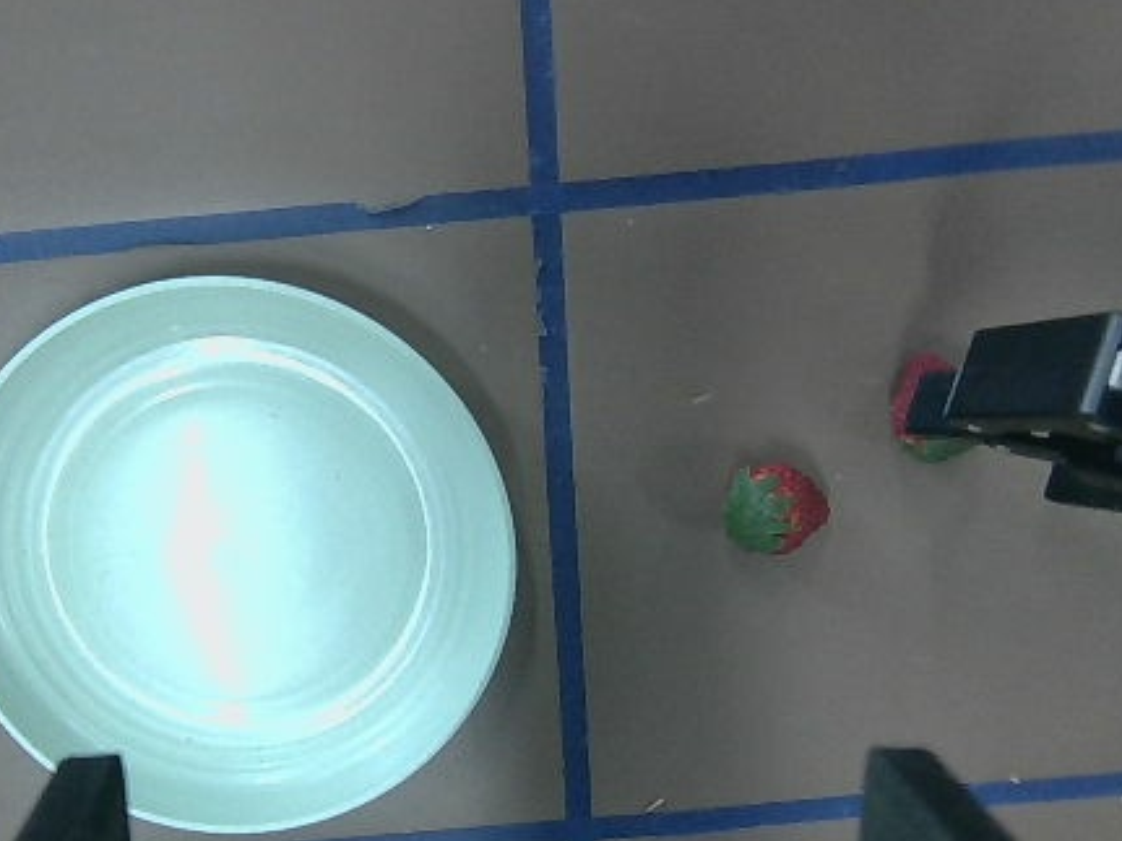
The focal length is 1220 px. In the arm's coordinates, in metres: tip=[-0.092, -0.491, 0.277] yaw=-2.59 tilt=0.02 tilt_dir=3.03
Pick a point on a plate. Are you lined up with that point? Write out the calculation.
Plate: pixel (225, 558)
Spot straight below the gripper: (443, 431)
Error right in the image ~ -0.078 m
Error up in the image ~ -0.047 m
Image right, in the arm's axes = (cos(yaw), sin(yaw)) = (cos(-2.59), sin(-2.59)) = (-0.852, -0.524)
Image up, in the arm's axes = (-sin(yaw), cos(yaw)) = (0.524, -0.852)
Move = error right * image right + error up * image up = -0.078 * (-0.852, -0.524) + (-0.047) * (0.524, -0.852) = (0.042, 0.081) m
Target = tip + move = (-0.092, -0.491) + (0.042, 0.081) = (-0.050, -0.410) m
Distance to move = sqrt(0.042**2 + 0.081**2) = 0.091 m
Lined up (within 0.02 m)? 0.091 >= 0.02, so no
